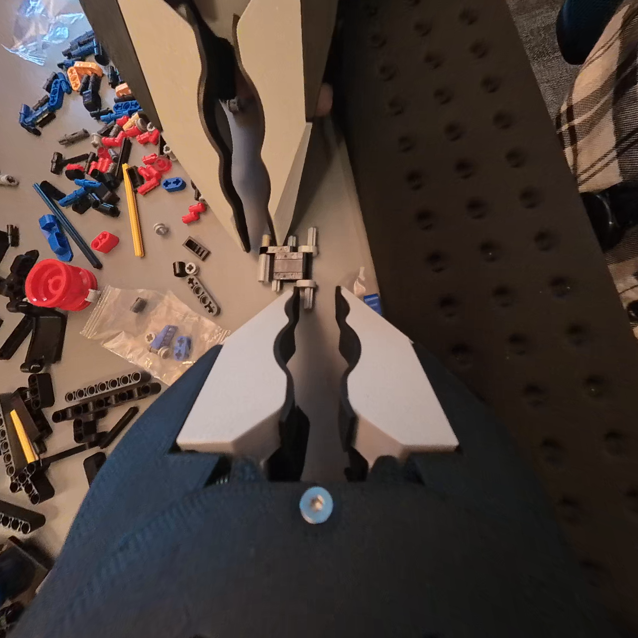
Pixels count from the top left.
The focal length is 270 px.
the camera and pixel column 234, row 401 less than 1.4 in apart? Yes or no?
no
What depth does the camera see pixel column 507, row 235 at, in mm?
123
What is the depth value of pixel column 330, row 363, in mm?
150
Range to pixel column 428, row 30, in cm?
14.4
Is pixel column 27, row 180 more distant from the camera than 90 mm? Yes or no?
yes
